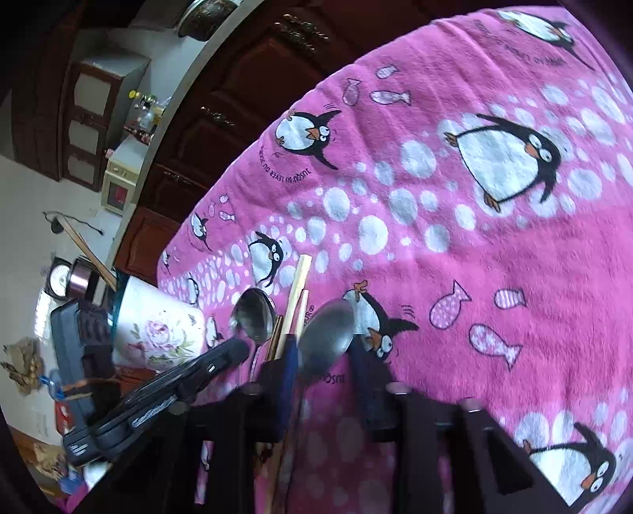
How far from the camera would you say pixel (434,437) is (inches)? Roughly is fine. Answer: 2
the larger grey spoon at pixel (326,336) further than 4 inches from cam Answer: Yes
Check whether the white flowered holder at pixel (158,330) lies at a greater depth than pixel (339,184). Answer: Yes
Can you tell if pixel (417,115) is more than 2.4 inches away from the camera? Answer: Yes
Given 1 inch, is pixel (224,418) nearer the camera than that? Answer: No
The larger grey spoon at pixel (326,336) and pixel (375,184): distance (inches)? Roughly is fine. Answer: 4
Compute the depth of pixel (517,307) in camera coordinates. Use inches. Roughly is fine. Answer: 3
